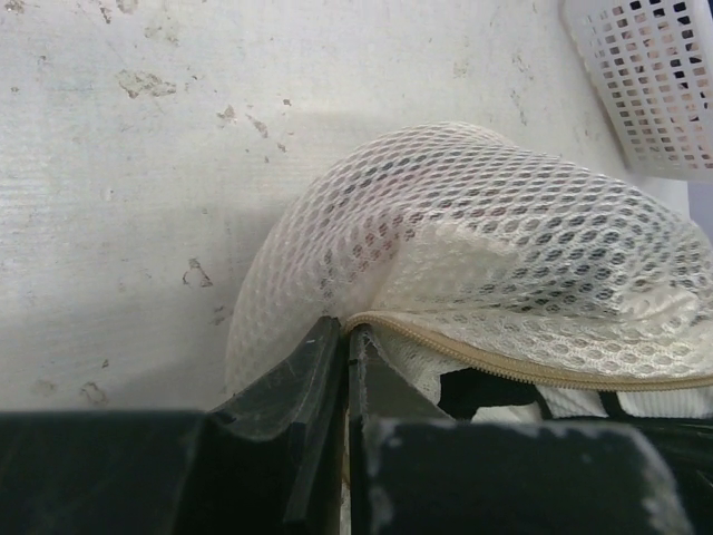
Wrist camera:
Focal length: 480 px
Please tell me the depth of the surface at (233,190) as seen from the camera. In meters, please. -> 0.217 m
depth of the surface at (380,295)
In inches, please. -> 5.4 in
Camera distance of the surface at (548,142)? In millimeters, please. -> 386 mm
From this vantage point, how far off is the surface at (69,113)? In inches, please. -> 7.0 in
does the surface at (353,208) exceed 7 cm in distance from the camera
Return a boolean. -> true
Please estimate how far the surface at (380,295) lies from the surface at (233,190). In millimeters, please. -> 110 mm
